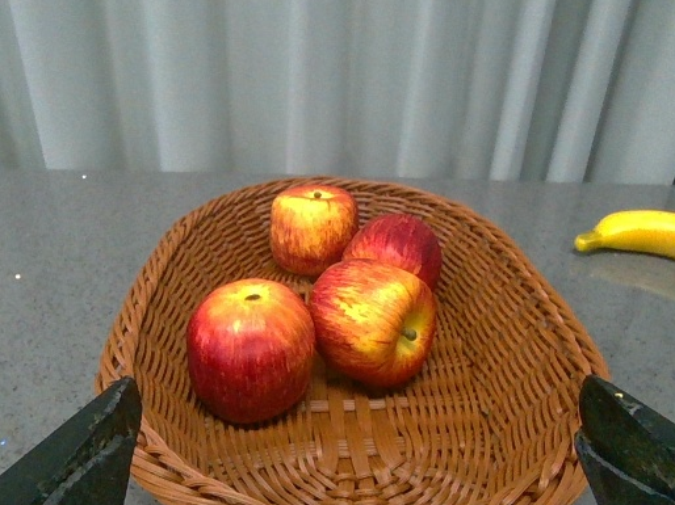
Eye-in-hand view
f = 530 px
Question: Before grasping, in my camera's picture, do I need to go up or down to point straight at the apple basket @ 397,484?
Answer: down

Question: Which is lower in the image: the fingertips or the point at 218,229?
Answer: the fingertips

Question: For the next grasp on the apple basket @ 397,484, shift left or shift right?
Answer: right

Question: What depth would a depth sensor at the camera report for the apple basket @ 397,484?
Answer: 246 mm

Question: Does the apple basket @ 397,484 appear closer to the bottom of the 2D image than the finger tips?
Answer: yes

